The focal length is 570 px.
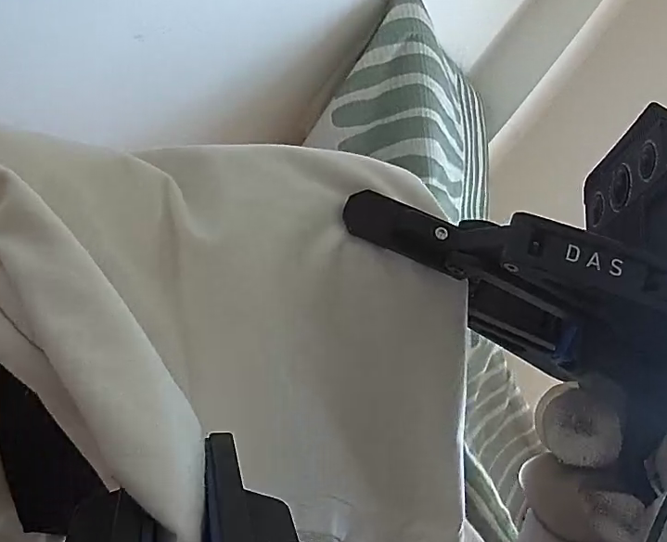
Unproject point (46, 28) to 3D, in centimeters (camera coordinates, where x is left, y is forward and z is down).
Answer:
(20.4, 36.2, -18.9)

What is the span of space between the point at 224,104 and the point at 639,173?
492 mm

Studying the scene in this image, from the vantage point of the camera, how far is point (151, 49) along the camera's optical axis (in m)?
0.46

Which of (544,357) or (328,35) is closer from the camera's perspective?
(544,357)

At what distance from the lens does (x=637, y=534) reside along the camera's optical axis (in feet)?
0.56

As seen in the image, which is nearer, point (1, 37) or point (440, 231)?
point (440, 231)

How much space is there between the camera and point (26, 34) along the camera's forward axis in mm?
350

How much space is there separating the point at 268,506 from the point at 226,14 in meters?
0.51

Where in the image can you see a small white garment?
(193, 281)

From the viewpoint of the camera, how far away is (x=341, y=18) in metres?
0.64

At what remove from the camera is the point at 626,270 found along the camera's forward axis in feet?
0.53

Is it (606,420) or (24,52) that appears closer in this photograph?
(606,420)

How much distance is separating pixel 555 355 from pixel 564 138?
1.28 meters

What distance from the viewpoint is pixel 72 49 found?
0.40 m

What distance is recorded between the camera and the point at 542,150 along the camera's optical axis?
132.8 cm

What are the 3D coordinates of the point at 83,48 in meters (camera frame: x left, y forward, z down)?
(0.192, 0.403, -0.184)

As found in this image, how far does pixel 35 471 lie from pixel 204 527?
5.76 inches

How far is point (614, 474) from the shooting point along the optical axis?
17.9 centimetres

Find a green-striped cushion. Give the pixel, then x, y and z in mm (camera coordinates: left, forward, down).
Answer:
(416,96), at (-109, 680, -213)
